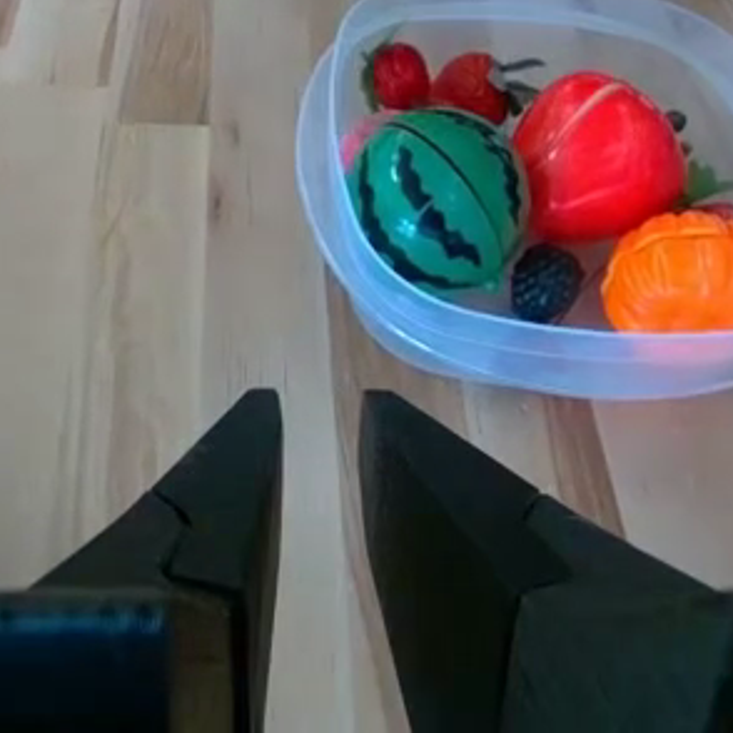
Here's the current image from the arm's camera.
the striped green melon how wide
[centimetres] A rough figure will do. Spell it out.
Answer:
five centimetres
ok so the striped green melon and the strawberry near x=395, y=81, which one is further away from the camera in this shot
Answer:
the strawberry
Give me the direct distance from the strawberry near x=395, y=81 to the striped green melon near x=435, y=175. [centimetres] A rough figure will do. Spell it out.
Answer:
nine centimetres
